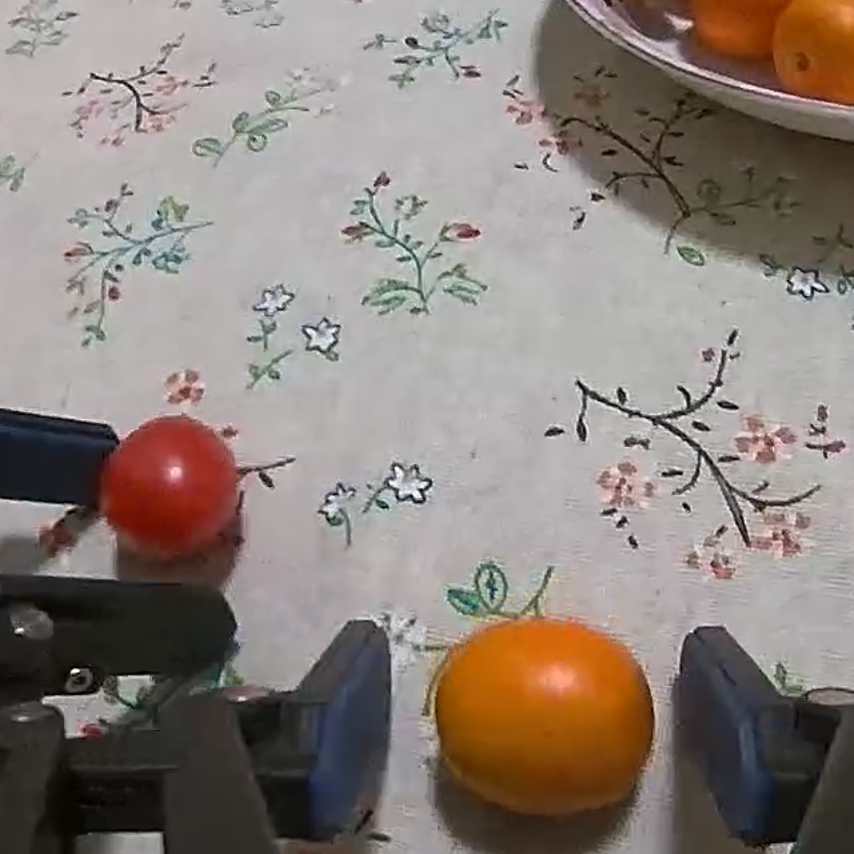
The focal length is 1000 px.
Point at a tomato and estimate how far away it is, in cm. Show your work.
Location: (171, 486)
Edges: (169, 416), (169, 561)
Size in pixels = 561 - 416 = 145 px
Actual size: about 2.8 cm
Depth = focal length * actual size / size in pixels = 1000 * 2.8 / 145 = 19.3 cm
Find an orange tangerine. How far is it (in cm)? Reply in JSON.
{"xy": [545, 733], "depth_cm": 12.6}
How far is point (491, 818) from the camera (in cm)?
15.7
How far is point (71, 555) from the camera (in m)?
0.196
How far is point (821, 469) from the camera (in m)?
0.186
